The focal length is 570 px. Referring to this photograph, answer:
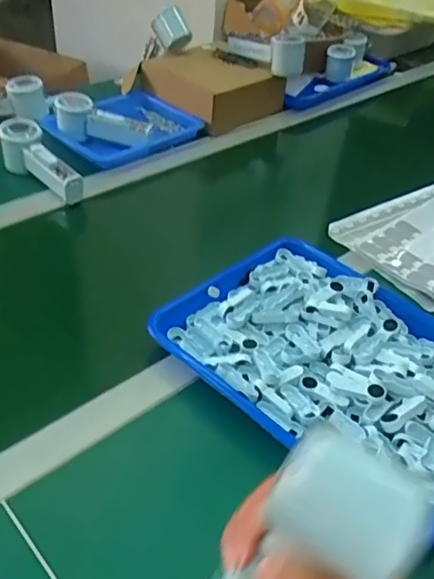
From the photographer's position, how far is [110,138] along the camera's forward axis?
0.848m

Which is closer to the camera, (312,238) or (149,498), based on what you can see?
(149,498)

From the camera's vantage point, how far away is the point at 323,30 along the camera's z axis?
109.3 centimetres

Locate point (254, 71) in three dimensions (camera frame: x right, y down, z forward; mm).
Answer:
(63, -359, 950)

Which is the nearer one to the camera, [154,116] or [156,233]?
[154,116]

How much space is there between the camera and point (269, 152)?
1.054 metres

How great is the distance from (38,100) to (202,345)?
524 mm

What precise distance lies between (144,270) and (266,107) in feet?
1.338

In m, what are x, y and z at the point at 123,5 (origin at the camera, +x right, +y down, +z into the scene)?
(-0.221, -0.672, 1.373)

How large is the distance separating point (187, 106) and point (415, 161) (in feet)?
3.107

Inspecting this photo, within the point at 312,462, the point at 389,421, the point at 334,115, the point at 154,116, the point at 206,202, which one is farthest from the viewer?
the point at 334,115

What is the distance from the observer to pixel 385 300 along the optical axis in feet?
2.101

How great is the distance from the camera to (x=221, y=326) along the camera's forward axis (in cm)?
59.5

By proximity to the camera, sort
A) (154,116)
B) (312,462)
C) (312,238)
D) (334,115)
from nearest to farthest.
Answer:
(312,462) → (154,116) → (334,115) → (312,238)

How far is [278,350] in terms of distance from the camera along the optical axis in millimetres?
585

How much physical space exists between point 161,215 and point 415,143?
0.857 meters

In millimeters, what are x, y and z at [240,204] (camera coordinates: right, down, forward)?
(48, -170, 1150)

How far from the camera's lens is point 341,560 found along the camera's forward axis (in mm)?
258

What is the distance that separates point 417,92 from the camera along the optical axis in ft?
4.582

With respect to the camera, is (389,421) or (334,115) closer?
(389,421)

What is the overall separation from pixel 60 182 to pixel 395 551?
2.042 feet

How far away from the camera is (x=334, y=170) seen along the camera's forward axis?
141.6cm

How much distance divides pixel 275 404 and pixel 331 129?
868mm
